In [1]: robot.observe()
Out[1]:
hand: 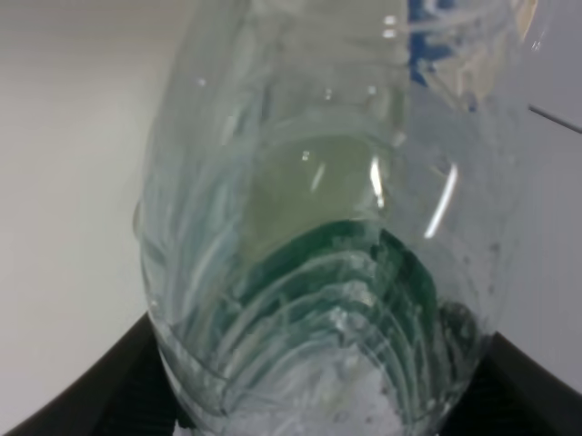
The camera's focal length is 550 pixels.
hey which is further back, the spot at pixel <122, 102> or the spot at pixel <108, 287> It would be the spot at pixel <108, 287>.
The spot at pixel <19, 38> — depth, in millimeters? Maybe 157 mm.
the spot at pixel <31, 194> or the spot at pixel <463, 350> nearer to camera The spot at pixel <463, 350> is the nearer one.
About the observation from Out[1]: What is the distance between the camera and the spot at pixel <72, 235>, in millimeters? I'd say 211 mm.
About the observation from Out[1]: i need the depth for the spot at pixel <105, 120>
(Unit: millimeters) Its depth is about 198 mm.
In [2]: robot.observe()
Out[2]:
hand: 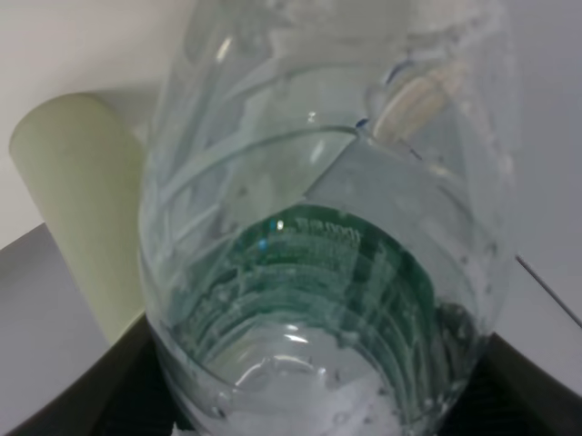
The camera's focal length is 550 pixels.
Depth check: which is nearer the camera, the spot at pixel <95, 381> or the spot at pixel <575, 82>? The spot at pixel <95, 381> is in front.
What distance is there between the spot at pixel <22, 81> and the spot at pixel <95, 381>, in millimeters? Somewhere around 156 mm.
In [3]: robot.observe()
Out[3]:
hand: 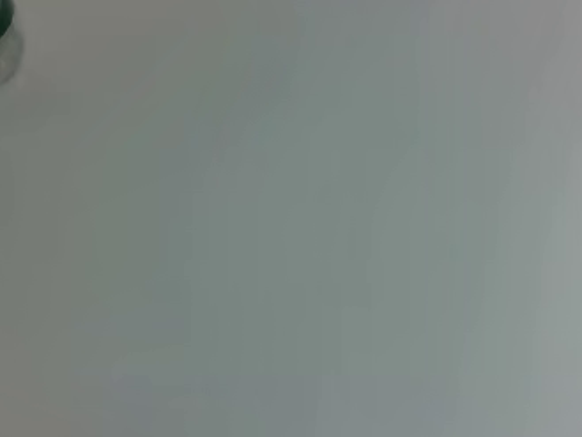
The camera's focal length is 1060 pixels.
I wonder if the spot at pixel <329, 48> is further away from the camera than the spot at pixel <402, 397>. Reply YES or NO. YES
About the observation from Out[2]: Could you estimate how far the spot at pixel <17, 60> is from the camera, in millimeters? Approximately 196 mm.
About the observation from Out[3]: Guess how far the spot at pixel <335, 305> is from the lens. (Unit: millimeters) That's 375 mm.
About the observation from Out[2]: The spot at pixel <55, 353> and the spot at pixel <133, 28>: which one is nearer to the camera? I'd say the spot at pixel <133, 28>.
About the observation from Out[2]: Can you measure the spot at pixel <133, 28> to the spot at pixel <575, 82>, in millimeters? Around 240 mm.
